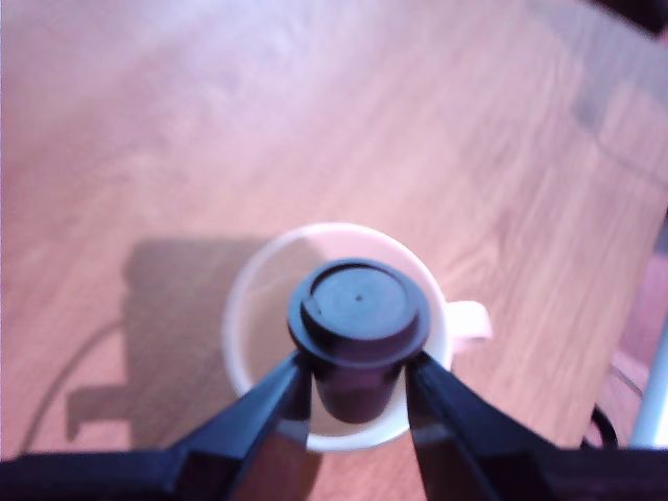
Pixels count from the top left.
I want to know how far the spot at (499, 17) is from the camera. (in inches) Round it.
15 in
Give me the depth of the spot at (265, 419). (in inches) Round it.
4 in
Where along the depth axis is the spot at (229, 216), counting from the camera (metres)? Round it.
0.27 m
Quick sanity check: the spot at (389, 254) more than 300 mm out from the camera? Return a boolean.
false
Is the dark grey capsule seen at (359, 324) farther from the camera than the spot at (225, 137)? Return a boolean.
false
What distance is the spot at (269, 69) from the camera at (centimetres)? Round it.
32 cm
